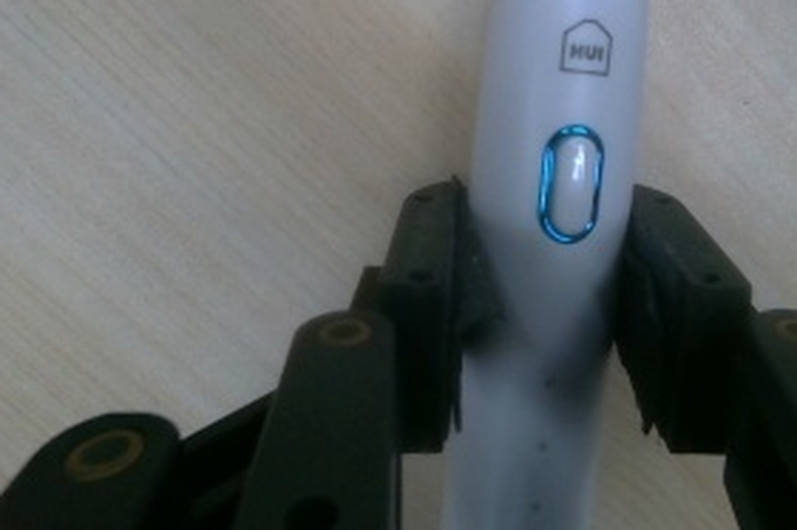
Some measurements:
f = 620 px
(1) Sweeping your eyes across from the right edge, would the blue-ringed button at [574, 182] be seen before or after the midpoint?
Solution: Before.
(2) In a top-bottom mirrored copy of this photo, which side shows the toothbrush handle at [554, 222], right or left?
Solution: Right.
(3) Does moving the toothbrush handle at [554, 222] to the image centre require decreasing its x-coordinate?
Solution: Yes.
